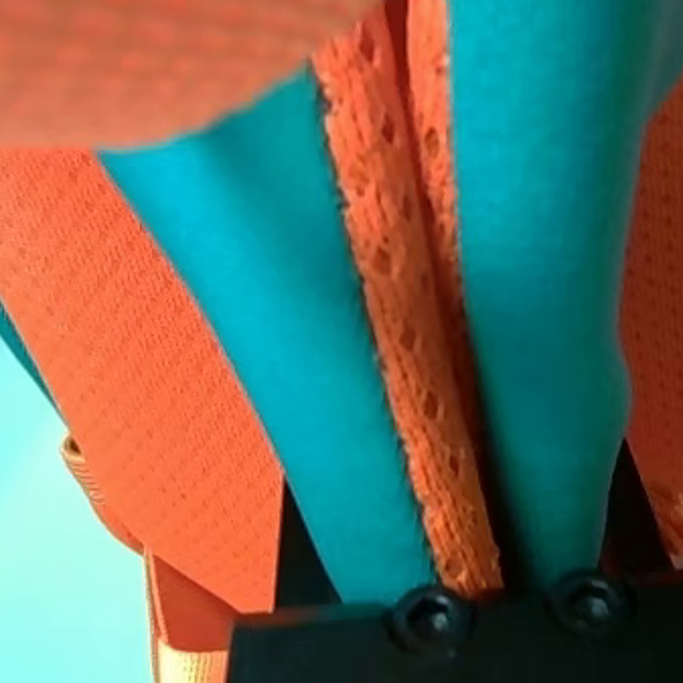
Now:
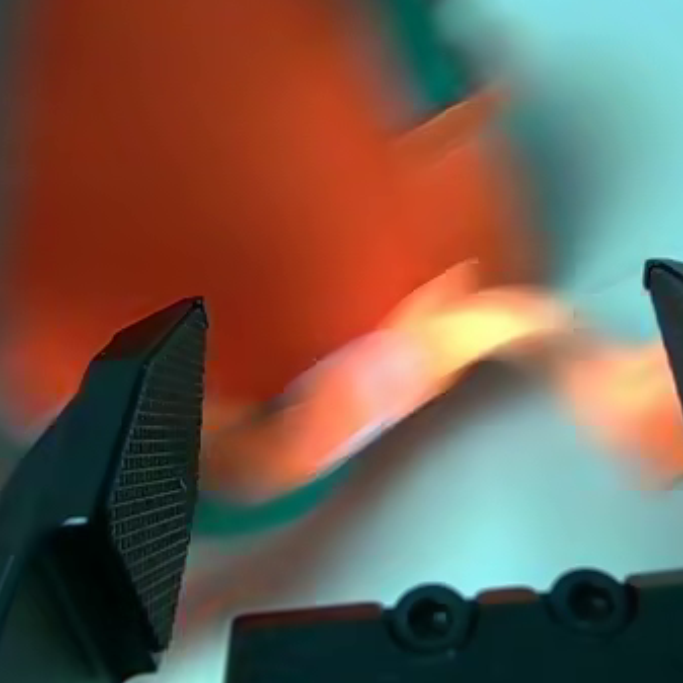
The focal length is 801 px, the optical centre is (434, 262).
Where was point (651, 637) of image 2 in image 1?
on the gripper
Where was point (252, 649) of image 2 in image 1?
on the gripper
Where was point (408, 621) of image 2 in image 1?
on the gripper
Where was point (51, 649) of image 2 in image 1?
on the gripper
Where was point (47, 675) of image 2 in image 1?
on the gripper
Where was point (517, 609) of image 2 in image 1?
on the gripper
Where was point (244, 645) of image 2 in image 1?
on the gripper
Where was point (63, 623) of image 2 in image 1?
on the gripper
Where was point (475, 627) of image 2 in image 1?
on the gripper
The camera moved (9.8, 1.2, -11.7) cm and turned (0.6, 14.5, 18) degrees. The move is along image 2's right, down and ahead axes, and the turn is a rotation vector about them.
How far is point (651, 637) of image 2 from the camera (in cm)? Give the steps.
Match in image 1: it moves with the camera, so can't triangulate
Depth: about 6.3 cm
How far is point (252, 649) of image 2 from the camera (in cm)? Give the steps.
Match in image 1: it moves with the camera, so can't triangulate
Depth: about 6.4 cm
